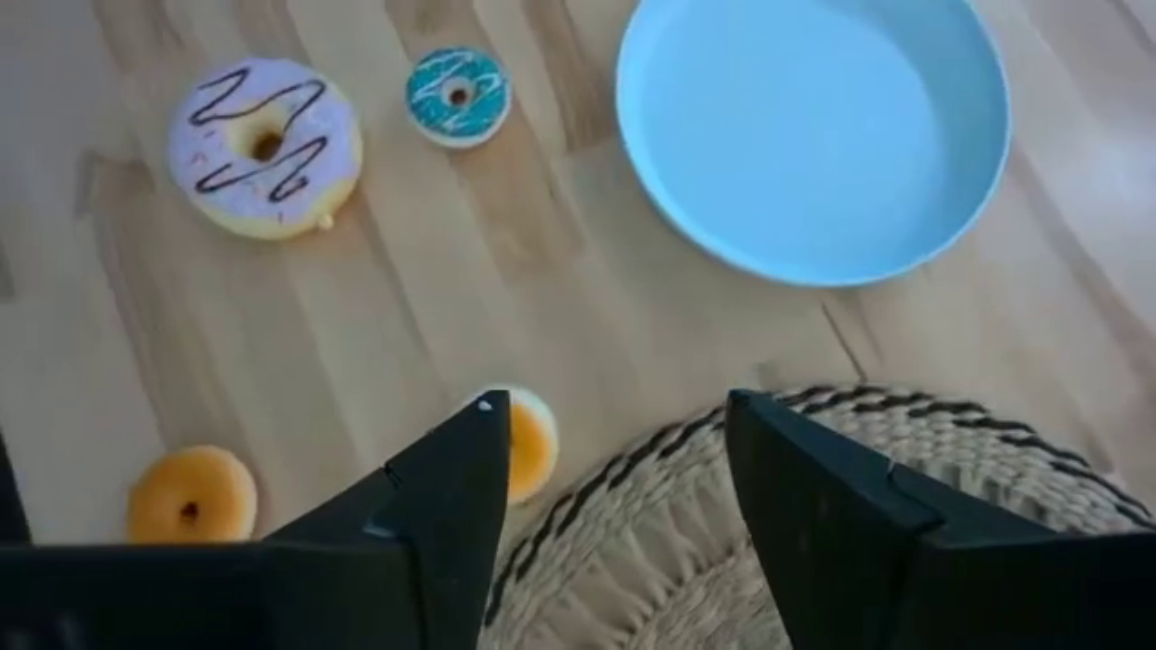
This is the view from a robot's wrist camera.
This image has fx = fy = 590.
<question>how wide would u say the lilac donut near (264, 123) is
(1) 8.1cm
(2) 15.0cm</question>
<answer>(1) 8.1cm</answer>
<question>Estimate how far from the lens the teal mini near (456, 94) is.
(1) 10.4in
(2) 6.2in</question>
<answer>(1) 10.4in</answer>
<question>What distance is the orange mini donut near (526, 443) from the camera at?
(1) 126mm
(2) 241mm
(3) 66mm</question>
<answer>(2) 241mm</answer>
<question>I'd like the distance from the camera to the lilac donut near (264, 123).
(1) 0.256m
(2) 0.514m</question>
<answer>(1) 0.256m</answer>
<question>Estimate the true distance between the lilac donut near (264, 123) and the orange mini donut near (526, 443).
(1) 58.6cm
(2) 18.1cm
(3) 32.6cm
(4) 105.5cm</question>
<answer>(2) 18.1cm</answer>
